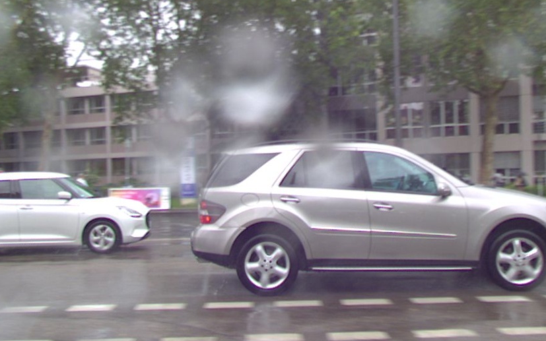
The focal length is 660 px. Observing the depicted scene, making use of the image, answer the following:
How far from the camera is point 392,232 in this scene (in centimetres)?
749

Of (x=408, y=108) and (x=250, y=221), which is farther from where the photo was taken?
(x=408, y=108)

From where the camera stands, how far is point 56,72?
117ft

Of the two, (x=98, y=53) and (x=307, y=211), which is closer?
(x=307, y=211)

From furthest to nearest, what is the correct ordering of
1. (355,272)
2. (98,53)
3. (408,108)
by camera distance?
(408,108), (98,53), (355,272)

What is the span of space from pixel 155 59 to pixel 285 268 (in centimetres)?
3520

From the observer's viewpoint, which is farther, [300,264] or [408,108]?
[408,108]

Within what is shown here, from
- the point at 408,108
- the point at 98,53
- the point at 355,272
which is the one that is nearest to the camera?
the point at 355,272

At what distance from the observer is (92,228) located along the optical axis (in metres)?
11.8

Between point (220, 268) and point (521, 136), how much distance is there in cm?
4487

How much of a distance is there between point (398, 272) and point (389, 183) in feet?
3.30

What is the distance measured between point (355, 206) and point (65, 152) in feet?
209

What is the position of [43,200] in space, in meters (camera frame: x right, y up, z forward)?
(-4.09, -0.52, 11.79)

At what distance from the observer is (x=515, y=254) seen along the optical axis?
7.51 m

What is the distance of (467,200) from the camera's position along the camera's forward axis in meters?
7.54

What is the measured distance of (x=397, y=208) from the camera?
754 cm

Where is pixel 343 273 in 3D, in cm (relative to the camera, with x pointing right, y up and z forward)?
(81, -114, 751)

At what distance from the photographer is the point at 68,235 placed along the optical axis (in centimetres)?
1167

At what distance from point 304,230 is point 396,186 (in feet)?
3.80

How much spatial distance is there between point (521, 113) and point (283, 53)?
18.0 m

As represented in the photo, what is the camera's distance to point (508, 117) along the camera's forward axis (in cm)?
4870

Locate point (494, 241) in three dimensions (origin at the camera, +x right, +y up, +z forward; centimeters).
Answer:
(254, -78, 750)

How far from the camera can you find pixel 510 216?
7589 mm
